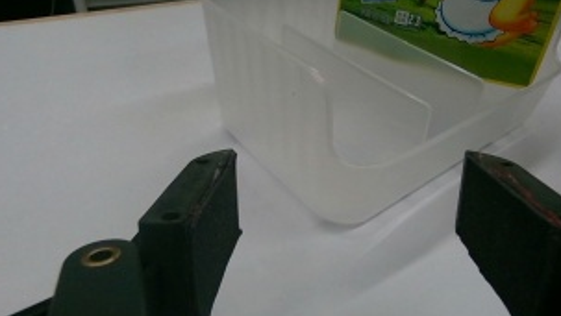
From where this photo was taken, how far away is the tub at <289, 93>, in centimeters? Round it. 19
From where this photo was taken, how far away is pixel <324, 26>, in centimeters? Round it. 32
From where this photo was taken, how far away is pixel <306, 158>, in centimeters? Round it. 20
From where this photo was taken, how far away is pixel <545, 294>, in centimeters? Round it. 7
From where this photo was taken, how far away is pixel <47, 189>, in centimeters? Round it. 23
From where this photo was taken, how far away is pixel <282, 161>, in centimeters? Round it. 23
